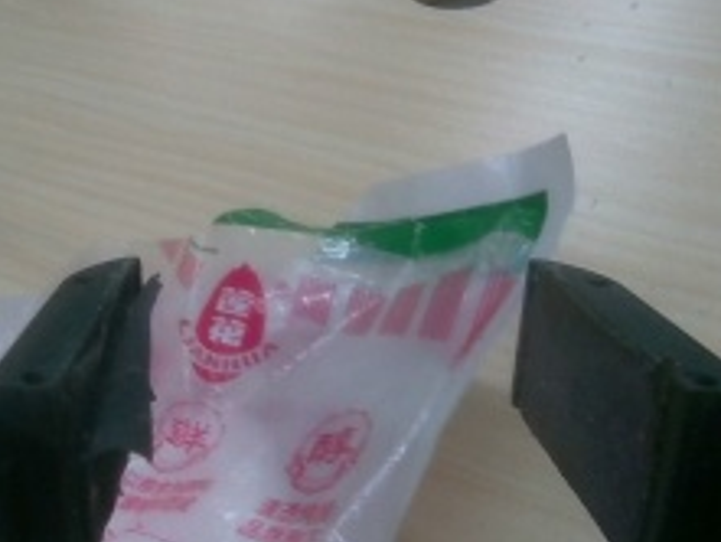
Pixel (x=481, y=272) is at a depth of 15 cm.
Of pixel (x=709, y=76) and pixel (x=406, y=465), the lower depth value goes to pixel (x=406, y=465).
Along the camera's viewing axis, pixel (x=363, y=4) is 36 cm out.
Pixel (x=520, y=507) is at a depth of 18 cm.
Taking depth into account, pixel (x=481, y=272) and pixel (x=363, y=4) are 26 cm apart.
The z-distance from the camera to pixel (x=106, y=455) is 7 cm.
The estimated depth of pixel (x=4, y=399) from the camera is 6 cm.
